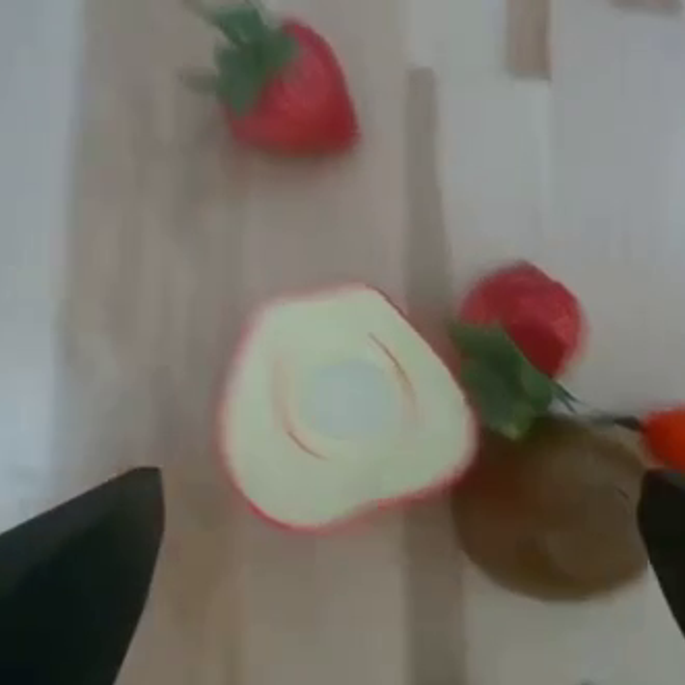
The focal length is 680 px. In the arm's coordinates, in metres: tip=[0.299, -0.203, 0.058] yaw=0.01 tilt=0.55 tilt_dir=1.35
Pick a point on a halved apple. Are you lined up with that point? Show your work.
Halved apple: pixel (345, 418)
Spot straight below the gripper: (381, 499)
Offset right in the picture ≈ -0.007 m
Offset up in the picture ≈ 0.017 m
Picture right, in the arm's axes = (cos(yaw), sin(yaw)) = (cos(0.01), sin(0.01)) = (1.000, 0.010)
Picture up, in the arm's axes = (-sin(yaw), cos(yaw)) = (-0.010, 1.000)
Move = offset right × picture right + offset up × picture up = -0.007 × (1.000, 0.010) + 0.017 × (-0.010, 1.000) = (-0.007, 0.017) m
Goal = tip + move = (0.299, -0.203) + (-0.007, 0.017) = (0.292, -0.186) m
Length of the move = √((-0.007)² + 0.017²) = 0.018 m
Lined up (within 0.02 m)? 0.018 < 0.02, so yes
